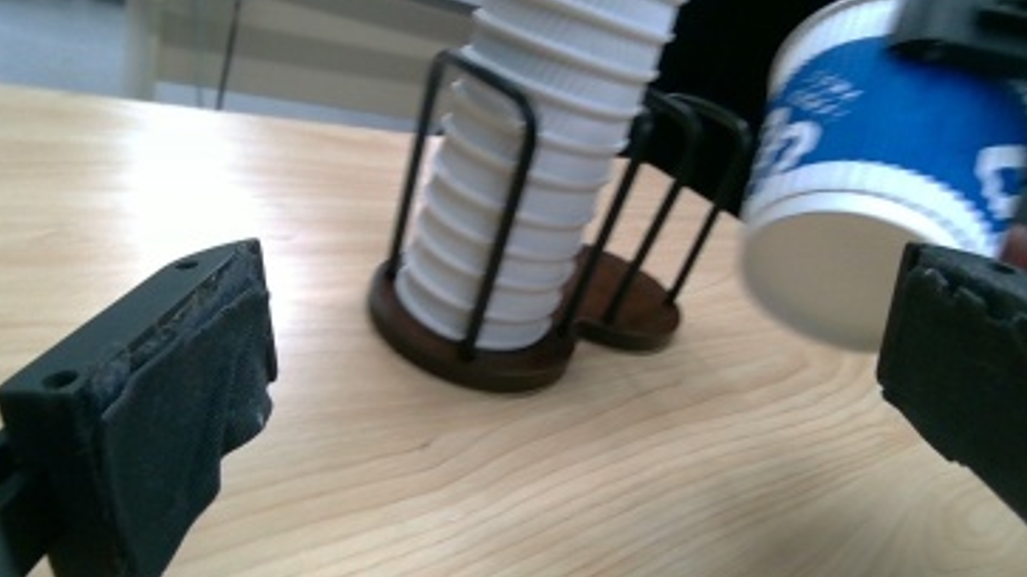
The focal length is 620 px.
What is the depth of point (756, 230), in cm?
16.4
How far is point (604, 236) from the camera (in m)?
0.294
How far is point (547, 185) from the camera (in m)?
0.243
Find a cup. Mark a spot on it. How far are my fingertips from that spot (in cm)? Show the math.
Where the fingertips would meet: pixel (564, 293), depth ≈ 11.4 cm
Cup: pixel (892, 159), depth ≈ 15.1 cm
Ahead = object depth - fingertip depth = 15.1 - 11.4 = 3.7 cm
Right of the fingertips ≈ 8.5 cm
Down from the fingertips ≈ -3.0 cm
Straight-line distance = √(ahead² + right² + down²) = √(3.7² + 8.5² + (-3.0)²) = 9.7 cm
